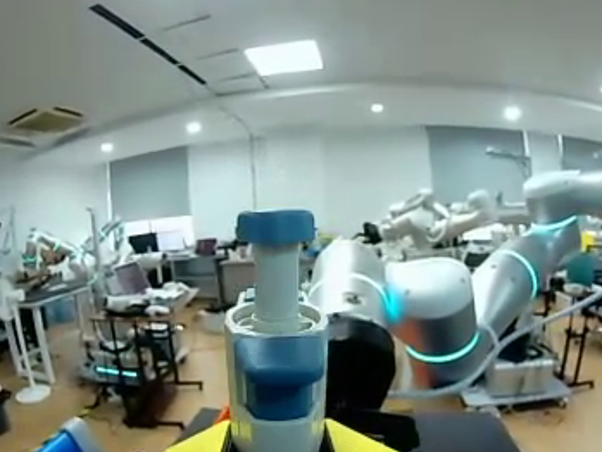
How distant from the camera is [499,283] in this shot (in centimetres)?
48.2

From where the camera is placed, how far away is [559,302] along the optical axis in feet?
12.191

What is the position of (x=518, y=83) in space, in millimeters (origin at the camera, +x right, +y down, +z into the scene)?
(2348, -1639, 3272)

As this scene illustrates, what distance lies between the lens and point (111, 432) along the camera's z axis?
1742 millimetres

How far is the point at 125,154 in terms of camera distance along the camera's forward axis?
550.7 centimetres

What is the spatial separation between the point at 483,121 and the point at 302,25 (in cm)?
347.3

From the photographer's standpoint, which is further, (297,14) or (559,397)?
(297,14)

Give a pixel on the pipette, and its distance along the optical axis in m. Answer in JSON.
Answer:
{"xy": [276, 423], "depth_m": 0.084}

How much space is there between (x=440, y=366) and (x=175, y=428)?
1.989m

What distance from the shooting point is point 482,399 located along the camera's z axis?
184.2cm

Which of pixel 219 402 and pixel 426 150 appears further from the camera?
pixel 426 150

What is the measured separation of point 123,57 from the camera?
2.463 metres

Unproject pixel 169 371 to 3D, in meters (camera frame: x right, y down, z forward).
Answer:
(-1.039, 1.137, 2.604)

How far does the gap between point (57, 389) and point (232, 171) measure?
157.07 inches

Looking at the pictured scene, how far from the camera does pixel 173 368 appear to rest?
248.9 centimetres

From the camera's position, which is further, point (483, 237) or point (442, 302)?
point (483, 237)

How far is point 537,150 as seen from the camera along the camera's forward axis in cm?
496.2

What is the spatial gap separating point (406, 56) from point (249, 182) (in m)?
3.153
